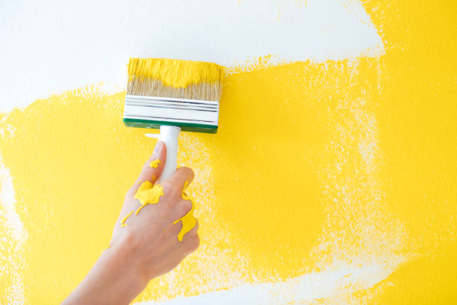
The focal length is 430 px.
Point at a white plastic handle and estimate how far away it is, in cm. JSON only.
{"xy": [171, 149], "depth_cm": 45.8}
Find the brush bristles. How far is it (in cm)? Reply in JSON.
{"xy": [172, 90], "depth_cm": 46.4}
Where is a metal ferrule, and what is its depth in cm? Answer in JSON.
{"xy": [171, 113], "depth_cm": 46.1}
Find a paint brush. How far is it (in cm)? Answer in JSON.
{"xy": [172, 100], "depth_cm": 46.1}
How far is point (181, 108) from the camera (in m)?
0.46
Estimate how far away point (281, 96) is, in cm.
51.3
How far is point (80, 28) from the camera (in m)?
0.50
